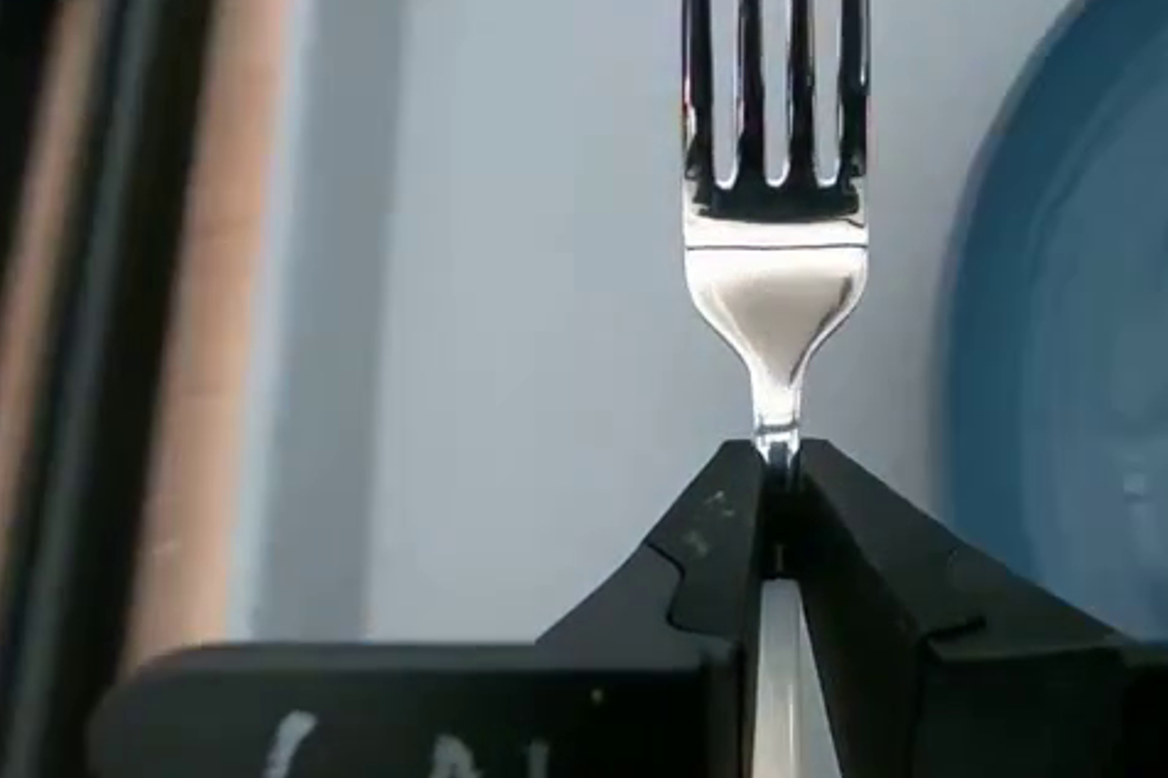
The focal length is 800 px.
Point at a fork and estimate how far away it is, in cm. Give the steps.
Pixel: (771, 229)
Opposite edges: (683, 192), (862, 192)
Size in pixels = 862 - 683 = 179 px
Physical size: about 2.4 cm
Depth = focal length * physical size / size in pixels = 800 * 2.4 / 179 = 10.7 cm
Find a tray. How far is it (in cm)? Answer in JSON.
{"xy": [499, 386], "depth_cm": 18.0}
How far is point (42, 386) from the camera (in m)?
0.181
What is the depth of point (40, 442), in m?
0.178
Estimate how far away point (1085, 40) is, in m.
0.148
